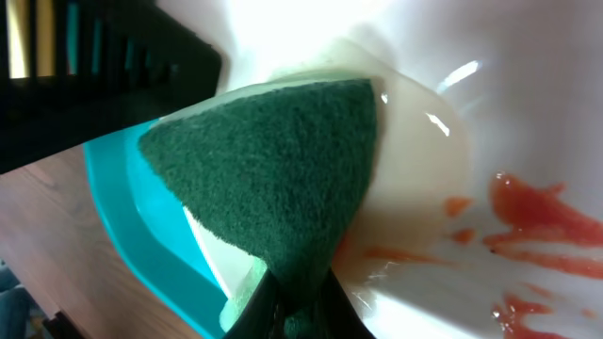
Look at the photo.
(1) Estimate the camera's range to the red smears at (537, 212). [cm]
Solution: 7
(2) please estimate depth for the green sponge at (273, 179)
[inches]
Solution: 3
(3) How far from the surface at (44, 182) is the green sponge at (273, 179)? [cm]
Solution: 27
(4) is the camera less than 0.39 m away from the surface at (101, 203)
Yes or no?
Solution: Yes.
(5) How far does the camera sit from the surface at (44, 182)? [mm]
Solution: 252
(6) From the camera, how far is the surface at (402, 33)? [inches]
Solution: 3
